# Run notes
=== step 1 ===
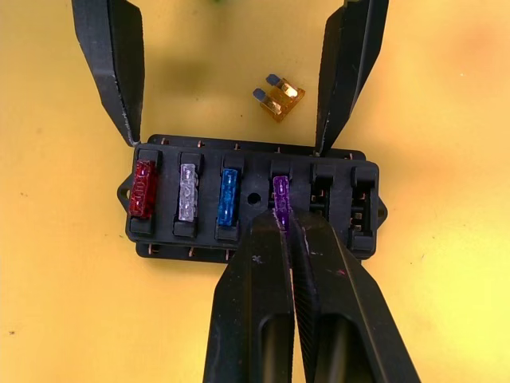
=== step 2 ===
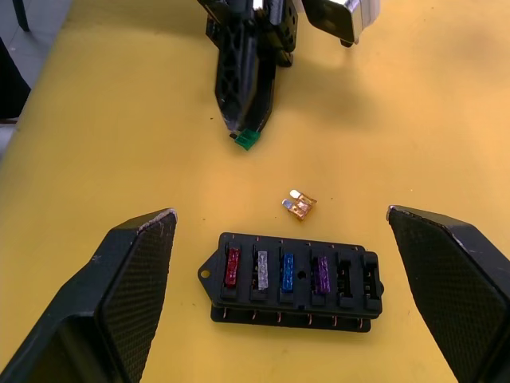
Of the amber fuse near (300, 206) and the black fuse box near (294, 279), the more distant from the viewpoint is the amber fuse.
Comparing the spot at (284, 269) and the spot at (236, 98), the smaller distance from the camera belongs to the spot at (284, 269).
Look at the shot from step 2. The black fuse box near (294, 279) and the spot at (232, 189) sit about 7.6 cm from each other.
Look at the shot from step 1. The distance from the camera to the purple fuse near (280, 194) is 10.7 cm.
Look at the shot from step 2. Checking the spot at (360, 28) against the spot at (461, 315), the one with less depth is the spot at (461, 315).
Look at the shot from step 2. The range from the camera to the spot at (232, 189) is 21.2 cm.
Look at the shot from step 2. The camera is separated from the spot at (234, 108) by 20.4 cm.
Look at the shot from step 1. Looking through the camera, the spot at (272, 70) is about 14.5 cm away.
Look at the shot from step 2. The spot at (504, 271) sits 6.2 cm from the camera.
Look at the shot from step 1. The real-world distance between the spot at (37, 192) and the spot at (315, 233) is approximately 12.3 cm.
